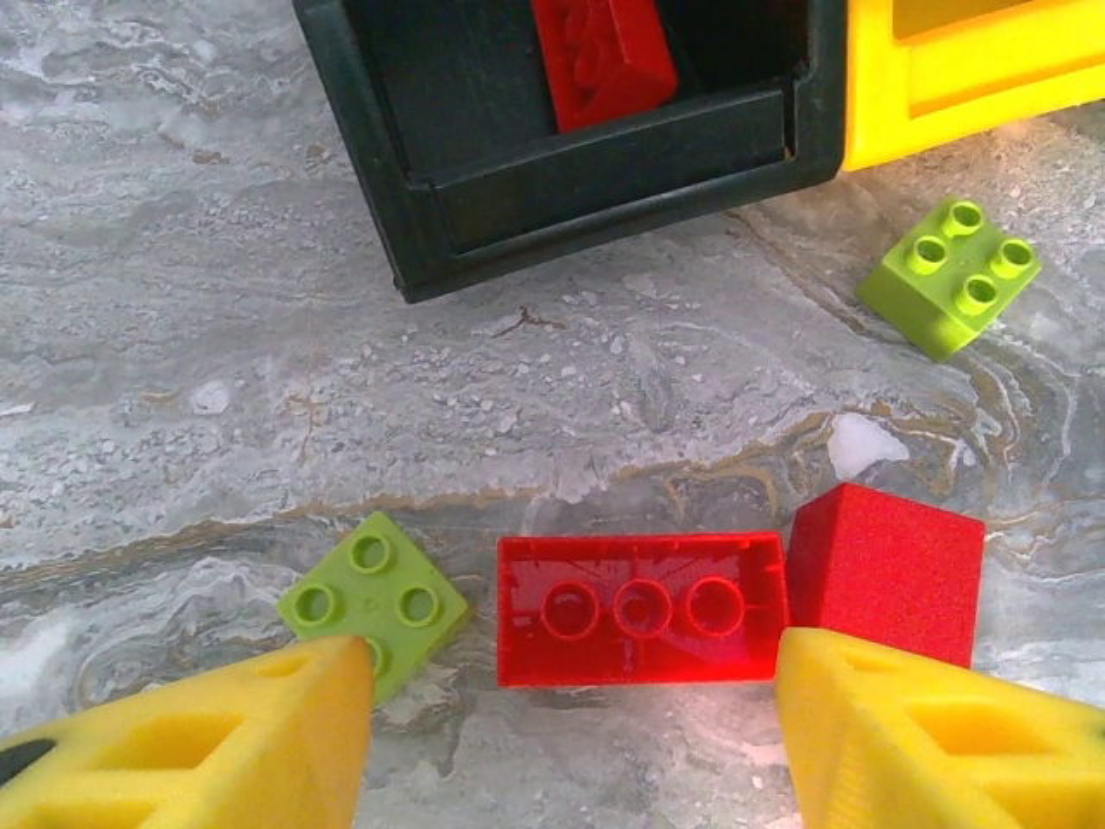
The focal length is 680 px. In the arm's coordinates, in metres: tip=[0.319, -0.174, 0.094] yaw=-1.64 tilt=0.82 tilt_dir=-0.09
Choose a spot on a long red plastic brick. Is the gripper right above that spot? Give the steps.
Long red plastic brick: pixel (639, 608)
Spot straight below the gripper: (565, 674)
Gap right in the picture ≈ 0.017 m
Gap up in the picture ≈ 0.014 m
Picture right, in the arm's axes = (cos(yaw), sin(yaw)) = (cos(-1.64), sin(-1.64)) = (-0.069, -0.998)
Picture up, in the arm's axes = (-sin(yaw), cos(yaw)) = (0.998, -0.069)
Move = gap right × picture right + gap up × picture up = 0.017 × (-0.069, -0.998) + 0.014 × (0.998, -0.069) = (0.013, -0.018) m
New position = tip + move = (0.319, -0.174) + (0.013, -0.018) = (0.332, -0.192) m
Length of the move = √(0.013² + (-0.018)²) = 0.022 m
Lined up (within 0.02 m)? 0.022 ≥ 0.02, so no
